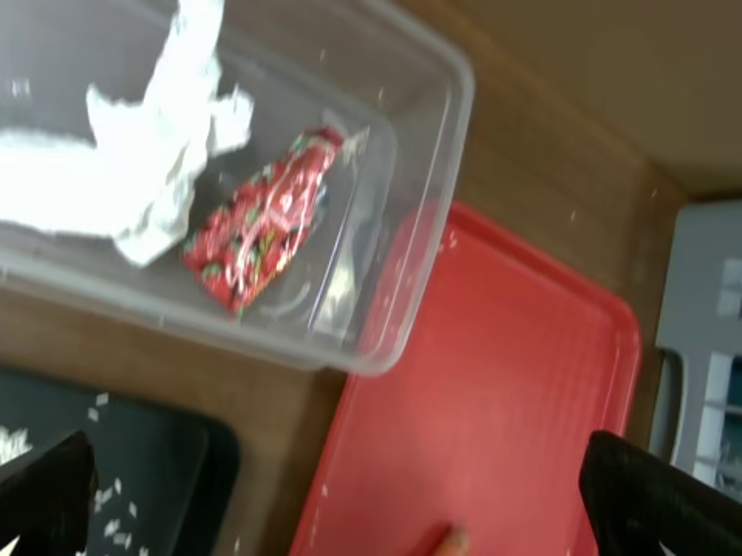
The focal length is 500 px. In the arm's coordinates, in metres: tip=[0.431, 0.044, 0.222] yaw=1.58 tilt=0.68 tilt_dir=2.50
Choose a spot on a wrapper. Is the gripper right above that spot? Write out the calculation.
Wrapper: pixel (265, 232)
Spot straight below the gripper: (172, 358)
Error right in the picture ≈ 0.051 m
Error up in the picture ≈ 0.078 m
Picture right, in the arm's axes = (cos(yaw), sin(yaw)) = (cos(1.58), sin(1.58)) = (-0.009, 1.000)
Picture up, in the arm's axes = (-sin(yaw), cos(yaw)) = (-1.000, -0.009)
Move = error right * picture right + error up * picture up = 0.051 * (-0.009, 1.000) + 0.078 * (-1.000, -0.009) = (-0.078, 0.050) m
Target = tip + move = (0.431, 0.044) + (-0.078, 0.050) = (0.353, 0.094) m
Length of the move = sqrt((-0.078)^2 + 0.050^2) = 0.093 m
Lined up (within 0.02 m)? 0.093 >= 0.02, so no
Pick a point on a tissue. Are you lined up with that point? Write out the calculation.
Tissue: pixel (141, 155)
Spot straight below the gripper: (172, 358)
Error right in the picture ≈ -0.025 m
Error up in the picture ≈ 0.105 m
Picture right, in the arm's axes = (cos(yaw), sin(yaw)) = (cos(1.58), sin(1.58)) = (-0.009, 1.000)
Picture up, in the arm's axes = (-sin(yaw), cos(yaw)) = (-1.000, -0.009)
Move = error right * picture right + error up * picture up = -0.025 * (-0.009, 1.000) + 0.105 * (-1.000, -0.009) = (-0.105, -0.026) m
Target = tip + move = (0.431, 0.044) + (-0.105, -0.026) = (0.326, 0.018) m
Length of the move = sqrt((-0.105)^2 + (-0.026)^2) = 0.108 m
Lined up (within 0.02 m)? 0.108 >= 0.02, so no
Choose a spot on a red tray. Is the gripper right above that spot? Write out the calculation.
Red tray: pixel (496, 417)
Spot straight below the gripper: (172, 358)
Error right in the picture ≈ 0.258 m
Error up in the picture ≈ -0.058 m
Picture right, in the arm's axes = (cos(yaw), sin(yaw)) = (cos(1.58), sin(1.58)) = (-0.009, 1.000)
Picture up, in the arm's axes = (-sin(yaw), cos(yaw)) = (-1.000, -0.009)
Move = error right * picture right + error up * picture up = 0.258 * (-0.009, 1.000) + (-0.058) * (-1.000, -0.009) = (0.056, 0.259) m
Target = tip + move = (0.431, 0.044) + (0.056, 0.259) = (0.487, 0.303) m
Length of the move = sqrt(0.056^2 + 0.259^2) = 0.265 m
Lined up (within 0.02 m)? 0.265 >= 0.02, so no
